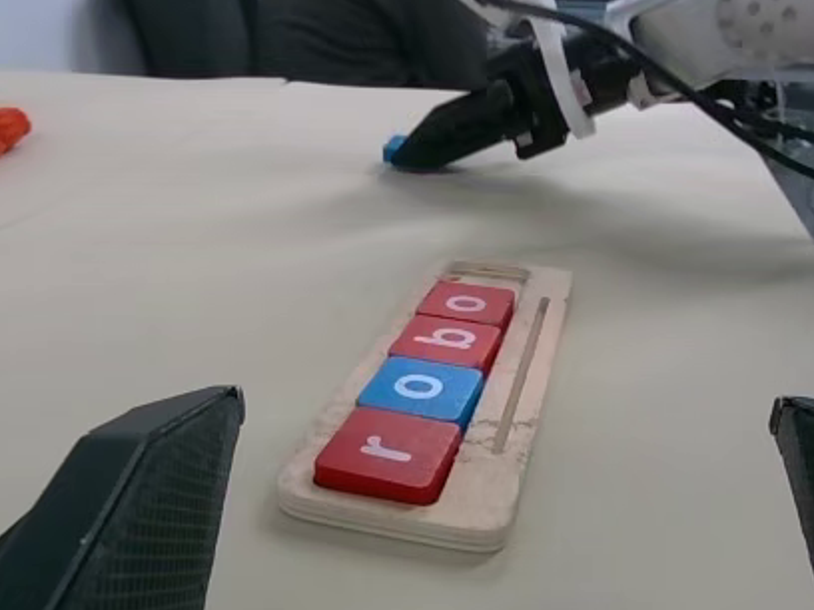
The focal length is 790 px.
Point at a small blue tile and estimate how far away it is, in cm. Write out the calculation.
Position in the image: (439, 391)
Edge pixels: (374, 378), (476, 400)
Span in pixels = sqrt((476 - 374)^2 + (400 - 378)^2) = 104 px
Physical span ≈ 3.1 cm
Depth = focal length * physical span / span in pixels = 790 * 3.1 / 104 = 23.5 cm
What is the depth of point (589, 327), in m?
0.30
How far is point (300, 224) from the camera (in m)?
0.39
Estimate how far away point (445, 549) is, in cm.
19.0
